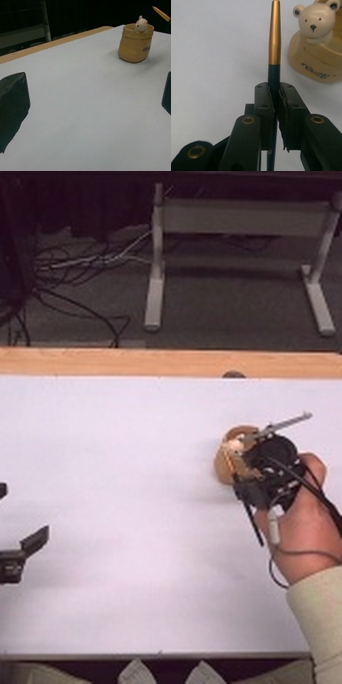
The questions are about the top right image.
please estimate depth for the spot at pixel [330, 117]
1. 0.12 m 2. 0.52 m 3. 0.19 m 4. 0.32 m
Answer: 3. 0.19 m
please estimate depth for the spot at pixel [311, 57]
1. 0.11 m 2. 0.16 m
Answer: 2. 0.16 m
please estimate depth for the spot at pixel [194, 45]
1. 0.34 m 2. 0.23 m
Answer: 2. 0.23 m
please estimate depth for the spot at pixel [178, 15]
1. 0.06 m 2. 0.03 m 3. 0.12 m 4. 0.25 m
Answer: 4. 0.25 m
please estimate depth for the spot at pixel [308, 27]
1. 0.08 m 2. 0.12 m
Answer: 2. 0.12 m
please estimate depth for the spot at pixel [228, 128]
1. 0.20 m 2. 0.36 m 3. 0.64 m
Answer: 1. 0.20 m
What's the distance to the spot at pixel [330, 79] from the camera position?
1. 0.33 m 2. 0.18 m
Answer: 2. 0.18 m
